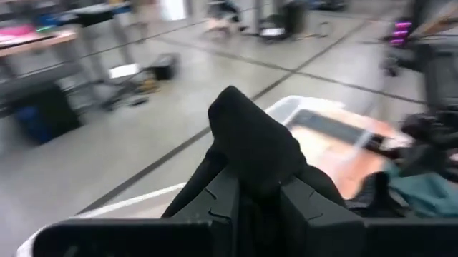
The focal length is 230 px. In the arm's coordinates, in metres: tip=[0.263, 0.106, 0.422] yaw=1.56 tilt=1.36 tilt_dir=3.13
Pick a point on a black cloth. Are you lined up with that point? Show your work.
Black cloth: at (255, 154)
Where the gripper would land if it went straight down: (252, 171)
Offset right in the picture ≈ -0.001 m
Offset up in the picture ≈ -0.008 m (measured parallel to the ground, though from here the point appears above the landing spot)
Picture right, in the arm's axes = (cos(yaw), sin(yaw)) = (cos(1.56), sin(1.56)) = (0.011, 1.000)
Picture up, in the arm's axes = (-sin(yaw), cos(yaw)) = (-1.000, 0.011)
Move = offset right · picture right + offset up · picture up = -0.001 · (0.011, 1.000) + (-0.008) · (-1.000, 0.011) = (0.008, -0.001) m
New position = tip + move = (0.263, 0.106) + (0.008, -0.001) = (0.271, 0.105) m
Length of the move = √(0.008² + (-0.001)²) = 0.008 m
Lined up (within 0.02 m)? 0.008 < 0.02, so yes
